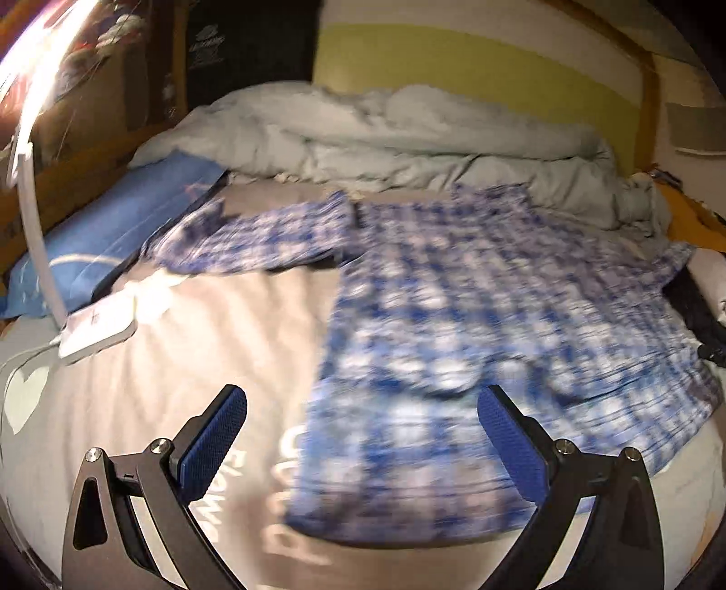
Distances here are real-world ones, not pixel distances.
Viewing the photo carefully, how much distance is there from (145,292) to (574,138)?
110.2cm

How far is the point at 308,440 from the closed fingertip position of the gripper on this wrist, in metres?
0.07

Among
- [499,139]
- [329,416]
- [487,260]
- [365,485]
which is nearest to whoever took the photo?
[365,485]

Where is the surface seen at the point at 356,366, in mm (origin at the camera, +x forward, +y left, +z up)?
(227, 5, -50)

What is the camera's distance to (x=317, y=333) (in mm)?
255

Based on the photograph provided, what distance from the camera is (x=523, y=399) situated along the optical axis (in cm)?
20.3

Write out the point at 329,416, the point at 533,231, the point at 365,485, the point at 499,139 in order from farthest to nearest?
1. the point at 499,139
2. the point at 533,231
3. the point at 329,416
4. the point at 365,485

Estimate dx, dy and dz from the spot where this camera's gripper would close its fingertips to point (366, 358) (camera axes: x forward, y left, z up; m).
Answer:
(0.105, -0.003, -0.010)

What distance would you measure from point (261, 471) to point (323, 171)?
24.99 inches

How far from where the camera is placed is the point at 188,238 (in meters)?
0.37

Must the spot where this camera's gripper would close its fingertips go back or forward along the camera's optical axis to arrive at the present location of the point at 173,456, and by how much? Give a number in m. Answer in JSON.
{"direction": "back", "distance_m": 0.072}

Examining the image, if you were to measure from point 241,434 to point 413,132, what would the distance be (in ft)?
2.10

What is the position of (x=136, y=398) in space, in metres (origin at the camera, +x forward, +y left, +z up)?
(0.181, 0.205, -0.084)

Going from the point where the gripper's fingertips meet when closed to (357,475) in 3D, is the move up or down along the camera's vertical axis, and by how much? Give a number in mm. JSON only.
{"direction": "down", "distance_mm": 74}

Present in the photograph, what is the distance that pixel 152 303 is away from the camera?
0.921 feet

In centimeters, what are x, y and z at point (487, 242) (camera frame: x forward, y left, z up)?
(44.0, -21.4, 11.0)

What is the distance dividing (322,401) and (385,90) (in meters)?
0.75

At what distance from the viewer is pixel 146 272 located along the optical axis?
1.128ft

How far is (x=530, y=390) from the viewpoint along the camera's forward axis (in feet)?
0.69

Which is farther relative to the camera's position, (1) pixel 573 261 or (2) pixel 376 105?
(2) pixel 376 105

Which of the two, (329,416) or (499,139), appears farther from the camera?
(499,139)

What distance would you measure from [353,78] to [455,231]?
2.464 ft

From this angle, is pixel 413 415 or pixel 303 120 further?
pixel 303 120

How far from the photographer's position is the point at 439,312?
291mm

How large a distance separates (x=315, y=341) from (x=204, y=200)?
1.829 feet

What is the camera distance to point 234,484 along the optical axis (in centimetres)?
14.5

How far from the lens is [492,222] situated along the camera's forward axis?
0.50m
